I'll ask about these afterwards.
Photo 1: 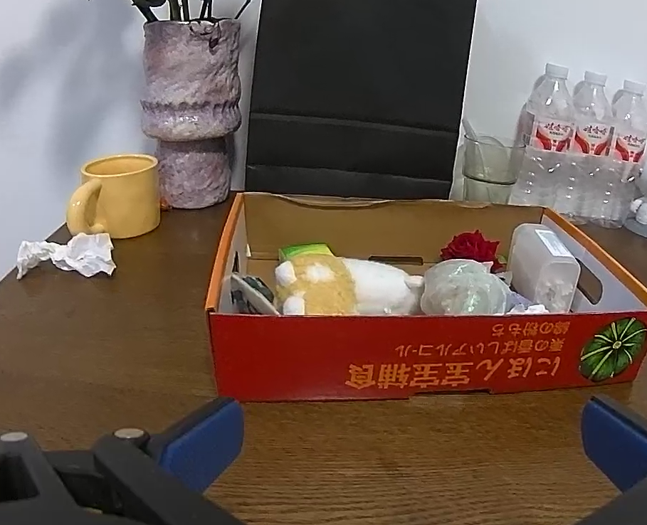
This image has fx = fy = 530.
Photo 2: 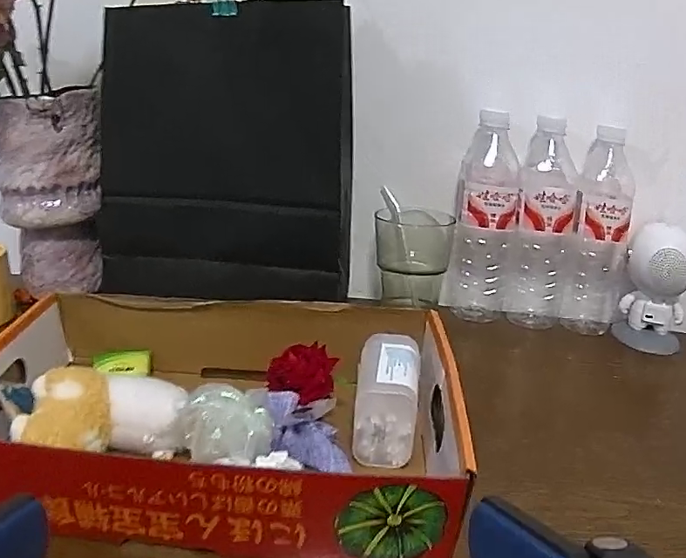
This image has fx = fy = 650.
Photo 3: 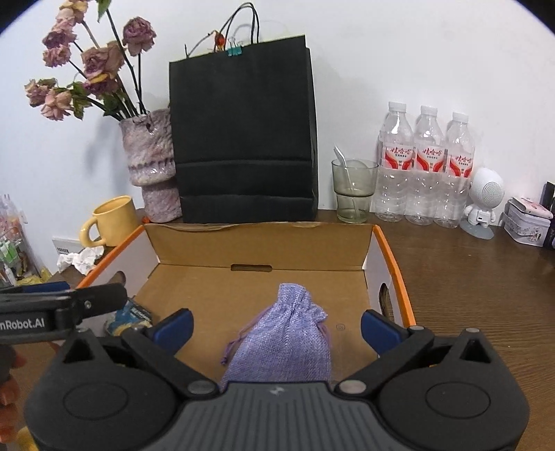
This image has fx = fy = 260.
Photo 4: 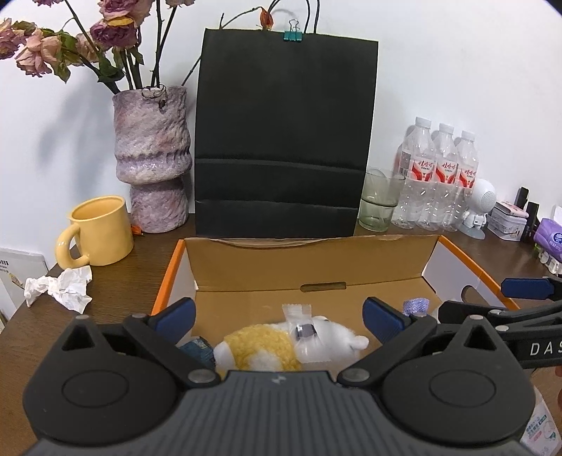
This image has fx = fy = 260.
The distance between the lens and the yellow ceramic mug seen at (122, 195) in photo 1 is 561 millimetres.
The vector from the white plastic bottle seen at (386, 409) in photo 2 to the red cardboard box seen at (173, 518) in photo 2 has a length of 155 millimetres.
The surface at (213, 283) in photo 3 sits 335 millimetres from the camera.
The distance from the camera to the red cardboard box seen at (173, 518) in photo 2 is 326 millimetres.
